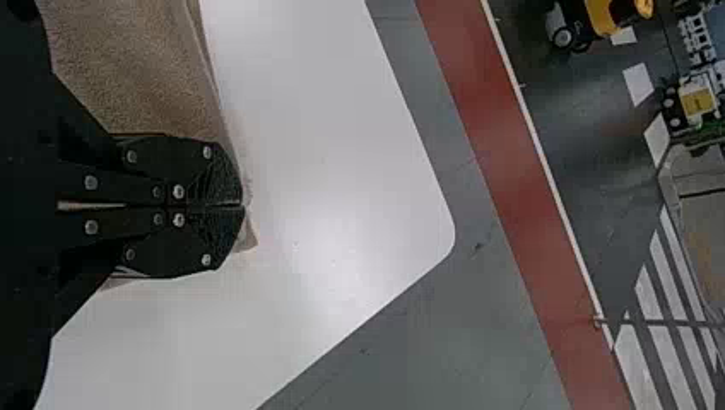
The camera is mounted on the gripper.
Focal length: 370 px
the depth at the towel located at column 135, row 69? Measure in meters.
0.26 meters
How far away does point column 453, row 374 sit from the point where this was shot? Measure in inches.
63 inches
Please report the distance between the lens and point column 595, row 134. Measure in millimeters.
3751 millimeters
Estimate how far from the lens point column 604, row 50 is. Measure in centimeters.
481 centimeters
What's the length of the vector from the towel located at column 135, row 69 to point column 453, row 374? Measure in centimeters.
166 centimeters
